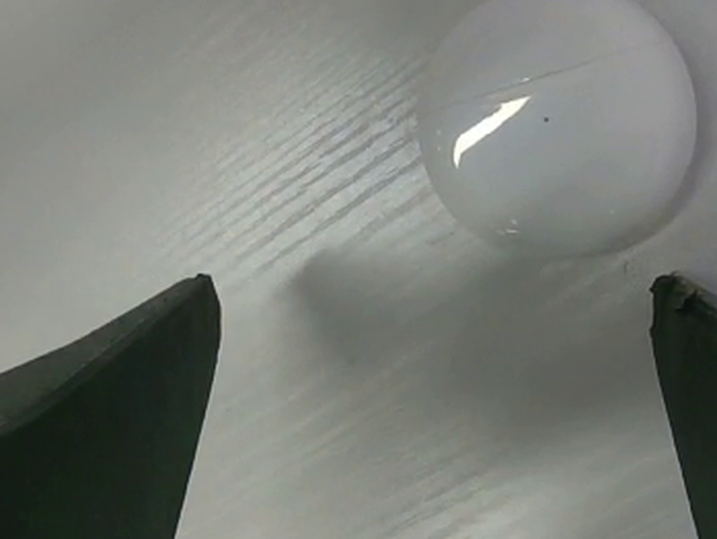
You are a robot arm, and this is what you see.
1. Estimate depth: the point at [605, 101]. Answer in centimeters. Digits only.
14.5
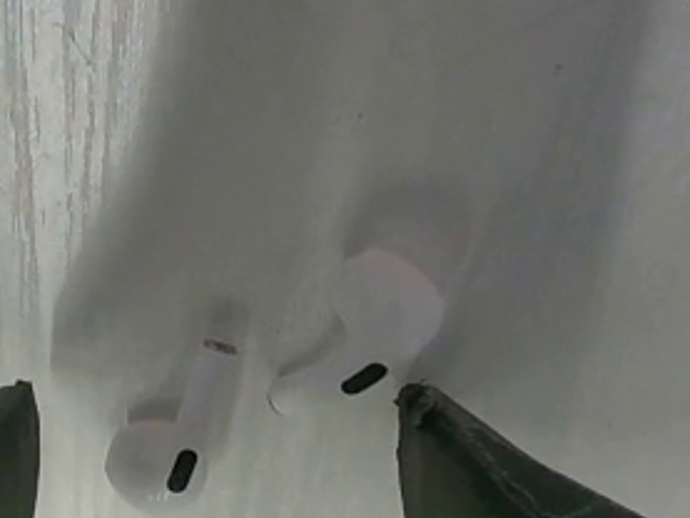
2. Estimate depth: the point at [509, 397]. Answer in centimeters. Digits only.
15.3
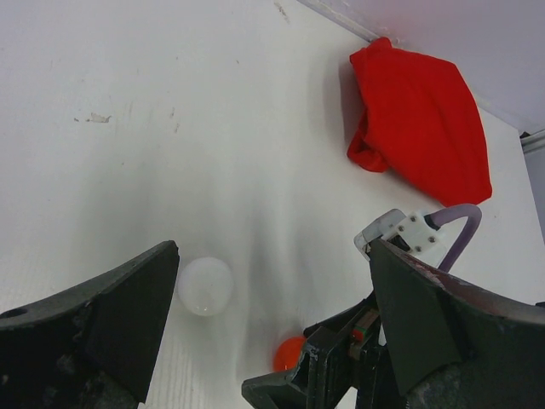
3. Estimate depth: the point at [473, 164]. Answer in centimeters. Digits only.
48.7
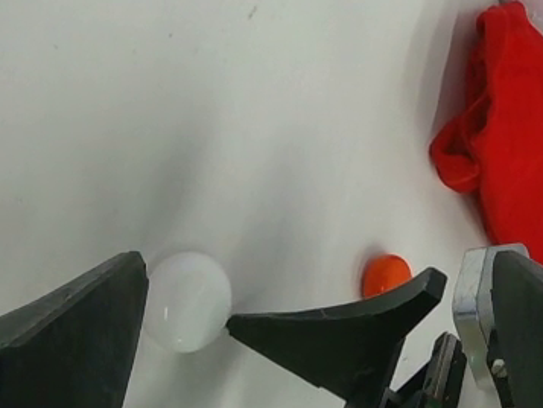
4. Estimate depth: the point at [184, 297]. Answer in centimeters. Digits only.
31.5
